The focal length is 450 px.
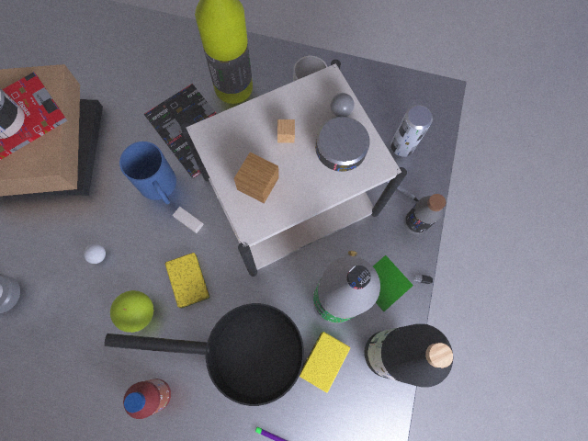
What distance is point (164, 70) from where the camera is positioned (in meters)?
1.033

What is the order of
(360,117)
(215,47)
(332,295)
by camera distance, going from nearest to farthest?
(332,295) → (360,117) → (215,47)

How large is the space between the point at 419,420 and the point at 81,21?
1.571 m

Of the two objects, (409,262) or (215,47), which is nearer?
(215,47)

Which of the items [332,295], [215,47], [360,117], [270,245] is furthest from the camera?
[270,245]

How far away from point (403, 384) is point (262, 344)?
0.917 ft

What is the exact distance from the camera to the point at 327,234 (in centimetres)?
92.0

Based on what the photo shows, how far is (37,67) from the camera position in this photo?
908 millimetres

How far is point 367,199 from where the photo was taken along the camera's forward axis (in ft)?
3.085

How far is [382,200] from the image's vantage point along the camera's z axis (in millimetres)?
849

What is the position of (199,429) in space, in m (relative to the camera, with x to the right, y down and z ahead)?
(-0.173, 0.384, 0.823)

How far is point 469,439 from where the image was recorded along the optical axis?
1536mm

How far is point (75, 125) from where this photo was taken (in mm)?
938

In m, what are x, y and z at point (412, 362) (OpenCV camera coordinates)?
(0.162, 0.193, 0.609)

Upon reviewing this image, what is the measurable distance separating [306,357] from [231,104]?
57.2cm

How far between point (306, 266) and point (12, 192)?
0.607 metres

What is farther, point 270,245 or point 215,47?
point 270,245

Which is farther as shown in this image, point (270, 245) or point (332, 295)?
point (270, 245)

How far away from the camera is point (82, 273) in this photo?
2.946 feet

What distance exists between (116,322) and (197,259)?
192 millimetres

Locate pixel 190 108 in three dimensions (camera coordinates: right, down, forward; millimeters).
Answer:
(-229, -248, 994)

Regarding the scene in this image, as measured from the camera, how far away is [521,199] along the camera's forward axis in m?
1.786

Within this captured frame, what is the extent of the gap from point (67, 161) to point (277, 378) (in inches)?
23.15
